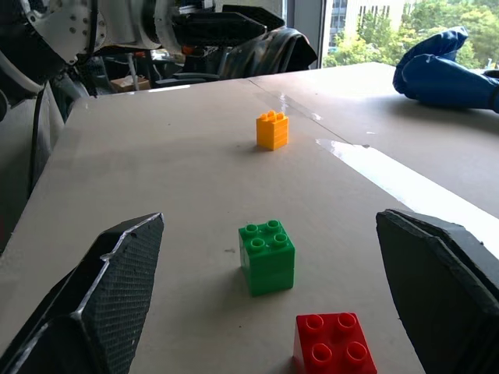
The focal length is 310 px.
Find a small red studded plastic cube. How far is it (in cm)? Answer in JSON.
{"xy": [330, 340], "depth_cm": 14.5}
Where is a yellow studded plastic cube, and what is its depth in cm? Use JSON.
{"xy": [273, 125], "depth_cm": 39.0}
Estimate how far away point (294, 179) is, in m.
0.34
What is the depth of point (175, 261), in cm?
24.4
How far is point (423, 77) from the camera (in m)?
0.51
